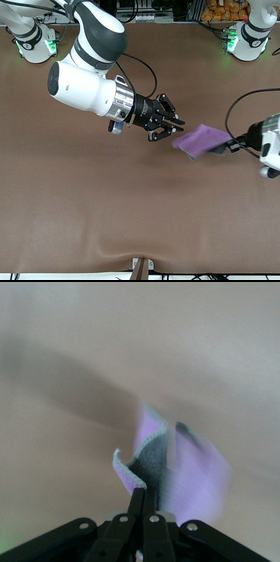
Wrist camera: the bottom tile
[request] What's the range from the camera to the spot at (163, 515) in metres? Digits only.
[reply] 0.130
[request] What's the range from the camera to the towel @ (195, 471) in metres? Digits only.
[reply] 0.249
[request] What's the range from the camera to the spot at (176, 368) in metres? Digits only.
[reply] 0.442
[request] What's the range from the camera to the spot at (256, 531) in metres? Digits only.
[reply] 0.669
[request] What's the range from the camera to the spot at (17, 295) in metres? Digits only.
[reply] 0.372
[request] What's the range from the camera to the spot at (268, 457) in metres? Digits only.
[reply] 0.555
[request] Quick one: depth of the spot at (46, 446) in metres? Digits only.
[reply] 0.484
